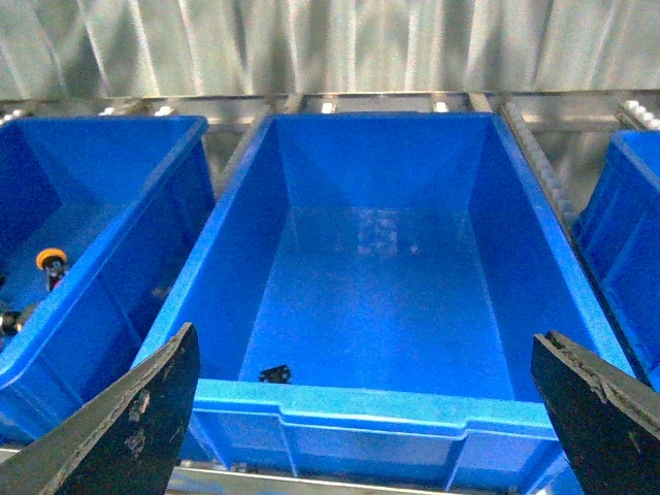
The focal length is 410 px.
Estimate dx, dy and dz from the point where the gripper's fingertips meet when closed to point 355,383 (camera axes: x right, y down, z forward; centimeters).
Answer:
(2.1, 12.9, 37.7)

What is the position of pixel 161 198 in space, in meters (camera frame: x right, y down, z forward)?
(-0.212, -0.068, 0.514)

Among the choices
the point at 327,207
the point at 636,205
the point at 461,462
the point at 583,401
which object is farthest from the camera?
the point at 327,207

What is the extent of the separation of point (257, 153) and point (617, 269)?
49.7 centimetres

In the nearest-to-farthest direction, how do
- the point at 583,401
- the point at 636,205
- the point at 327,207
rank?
the point at 583,401 < the point at 636,205 < the point at 327,207

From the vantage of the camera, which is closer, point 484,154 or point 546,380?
point 546,380

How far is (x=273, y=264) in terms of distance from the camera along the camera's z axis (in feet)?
2.125

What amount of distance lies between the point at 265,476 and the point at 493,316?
348mm

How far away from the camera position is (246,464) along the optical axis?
1.268 feet

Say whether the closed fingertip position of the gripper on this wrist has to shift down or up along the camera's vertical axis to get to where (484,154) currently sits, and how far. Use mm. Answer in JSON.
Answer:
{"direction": "up", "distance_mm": 181}

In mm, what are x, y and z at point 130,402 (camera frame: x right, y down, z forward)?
(-36, 27, 73)

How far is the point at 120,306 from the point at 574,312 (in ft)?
1.400

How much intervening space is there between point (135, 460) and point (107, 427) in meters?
0.011

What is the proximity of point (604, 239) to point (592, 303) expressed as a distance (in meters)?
0.262

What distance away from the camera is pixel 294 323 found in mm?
548

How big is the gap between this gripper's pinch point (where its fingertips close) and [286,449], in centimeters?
28.5

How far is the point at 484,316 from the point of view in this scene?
54.5cm

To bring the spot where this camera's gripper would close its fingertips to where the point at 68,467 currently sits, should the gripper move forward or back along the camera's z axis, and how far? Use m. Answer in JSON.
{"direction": "back", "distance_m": 0.040}

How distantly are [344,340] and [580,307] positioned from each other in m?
0.275

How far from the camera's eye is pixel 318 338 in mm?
523

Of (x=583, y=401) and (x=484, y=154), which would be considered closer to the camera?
(x=583, y=401)

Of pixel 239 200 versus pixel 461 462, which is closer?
pixel 461 462

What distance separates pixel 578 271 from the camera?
1.169 feet

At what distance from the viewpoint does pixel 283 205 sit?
0.716 m

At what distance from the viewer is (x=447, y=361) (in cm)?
48.8

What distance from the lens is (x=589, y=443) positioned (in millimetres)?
80

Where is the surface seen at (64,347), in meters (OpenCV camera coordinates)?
(-0.233, 0.083, 0.356)
